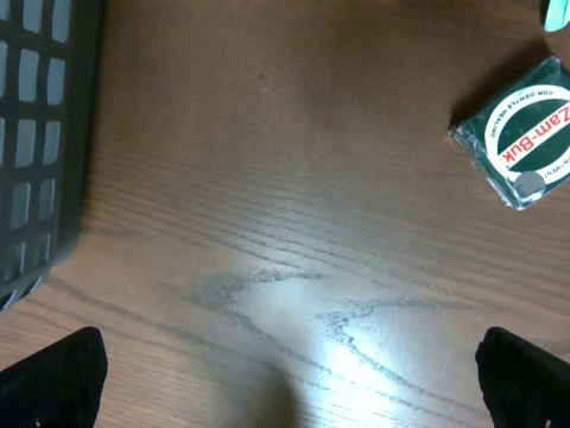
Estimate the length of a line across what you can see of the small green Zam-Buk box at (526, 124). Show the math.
True span: about 6.1 cm
Edge pixels: (503, 92), (565, 178)
Span in pixels = sqrt((565 - 503)^2 + (178 - 92)^2) = 106 px
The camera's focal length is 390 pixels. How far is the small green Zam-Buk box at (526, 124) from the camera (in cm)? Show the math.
Depth = focal length * true span / span in pixels = 390 * 6.1 / 106 = 22.4 cm
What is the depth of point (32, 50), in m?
0.202
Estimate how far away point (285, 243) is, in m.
0.277
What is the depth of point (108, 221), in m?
0.299
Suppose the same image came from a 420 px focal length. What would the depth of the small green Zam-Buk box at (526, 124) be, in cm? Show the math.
Depth = focal length * true span / span in pixels = 420 * 6.1 / 106 = 24.2 cm
